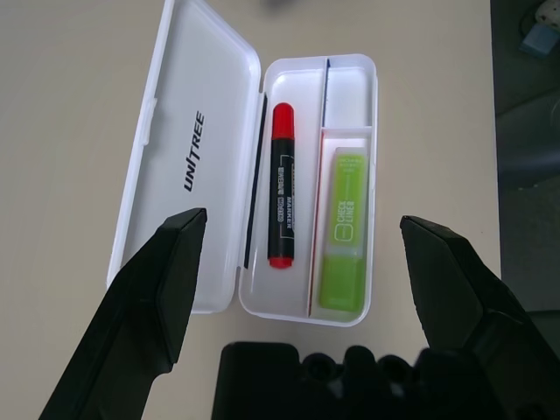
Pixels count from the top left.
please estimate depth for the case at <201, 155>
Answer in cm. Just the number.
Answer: 23
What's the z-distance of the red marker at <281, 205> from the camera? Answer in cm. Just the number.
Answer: 24
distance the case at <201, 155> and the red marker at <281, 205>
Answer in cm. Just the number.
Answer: 6
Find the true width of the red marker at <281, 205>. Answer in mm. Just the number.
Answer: 16
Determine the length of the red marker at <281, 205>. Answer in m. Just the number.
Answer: 0.12
